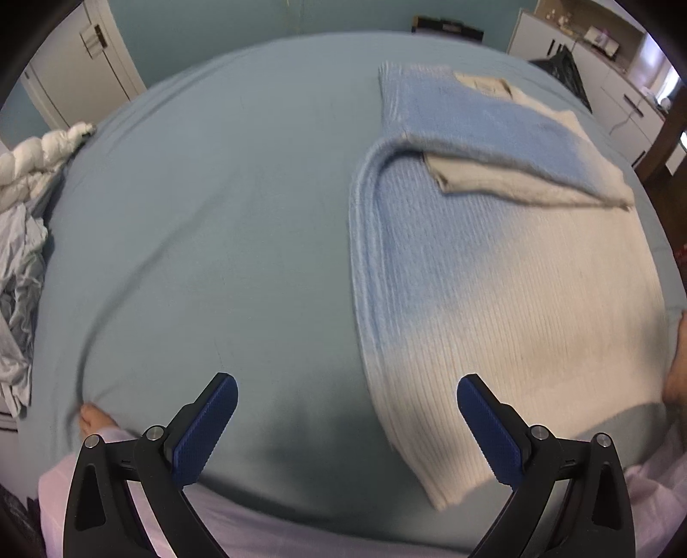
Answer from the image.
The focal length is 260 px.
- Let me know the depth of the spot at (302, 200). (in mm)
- Approximately 279 millimetres.
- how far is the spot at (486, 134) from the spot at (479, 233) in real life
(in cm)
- That's roughly 19.8 centimetres.
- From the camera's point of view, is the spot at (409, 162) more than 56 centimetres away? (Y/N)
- N
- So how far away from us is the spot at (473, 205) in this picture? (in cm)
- I'd estimate 26.2 centimetres.
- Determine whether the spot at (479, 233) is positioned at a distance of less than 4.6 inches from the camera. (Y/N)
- N
